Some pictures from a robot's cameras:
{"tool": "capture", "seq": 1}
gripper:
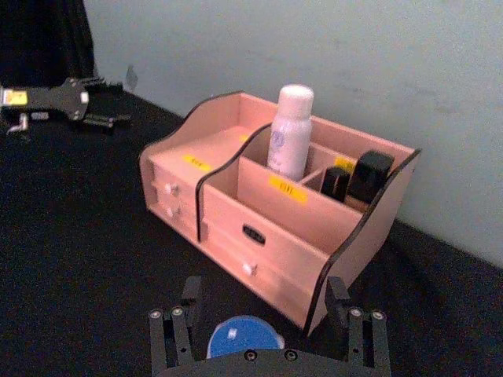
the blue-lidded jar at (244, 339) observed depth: 9 in
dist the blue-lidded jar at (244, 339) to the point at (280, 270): 4 in
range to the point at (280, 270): 12 in
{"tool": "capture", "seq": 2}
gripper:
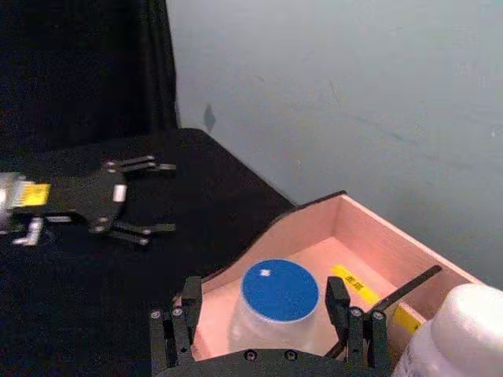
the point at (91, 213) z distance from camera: 11 in
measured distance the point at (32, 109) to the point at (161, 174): 24 in
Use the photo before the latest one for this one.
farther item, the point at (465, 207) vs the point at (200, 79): the point at (200, 79)
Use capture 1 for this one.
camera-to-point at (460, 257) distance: 15 in
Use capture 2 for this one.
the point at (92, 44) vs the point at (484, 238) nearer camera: the point at (484, 238)
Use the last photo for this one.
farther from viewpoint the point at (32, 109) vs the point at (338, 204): the point at (32, 109)
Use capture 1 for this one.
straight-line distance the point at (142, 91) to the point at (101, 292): 27 in
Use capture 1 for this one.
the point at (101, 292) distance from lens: 13 in
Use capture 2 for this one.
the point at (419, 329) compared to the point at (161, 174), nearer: the point at (419, 329)
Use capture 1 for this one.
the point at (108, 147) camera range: 24 in
